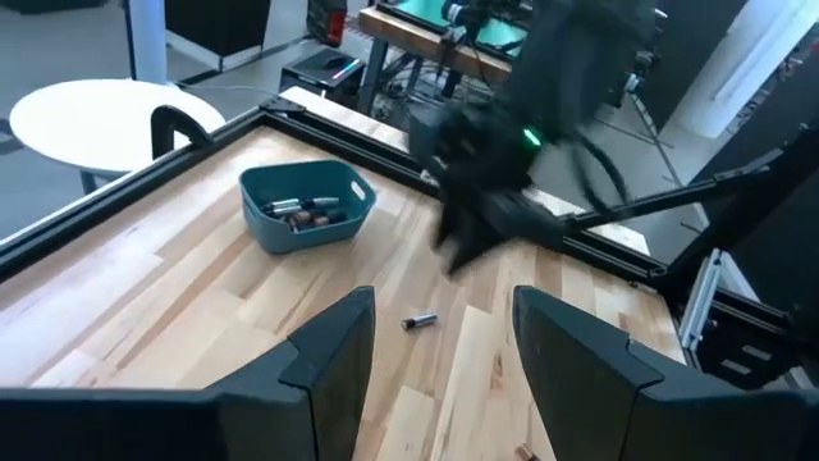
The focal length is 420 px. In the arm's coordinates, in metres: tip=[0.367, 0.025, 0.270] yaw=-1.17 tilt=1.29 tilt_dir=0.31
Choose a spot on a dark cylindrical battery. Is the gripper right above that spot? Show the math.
Dark cylindrical battery: pixel (425, 319)
Going straight down, the gripper lands: below the image
Gap right in the image ≈ 0.086 m
Gap up in the image ≈ 0.248 m
Image right, in the arm's axes = (cos(yaw), sin(yaw)) = (cos(-1.17), sin(-1.17)) = (0.390, -0.921)
Image up, in the arm's axes = (-sin(yaw), cos(yaw)) = (0.921, 0.390)
Move = gap right × image right + gap up × image up = 0.086 × (0.390, -0.921) + 0.248 × (0.921, 0.390) = (0.262, 0.018) m
New position = tip + move = (0.367, 0.025) + (0.262, 0.018) = (0.629, 0.043) m
Distance to move = √(0.262² + 0.018²) = 0.263 m
Lined up (within 0.02 m)? 0.263 ≥ 0.02, so no
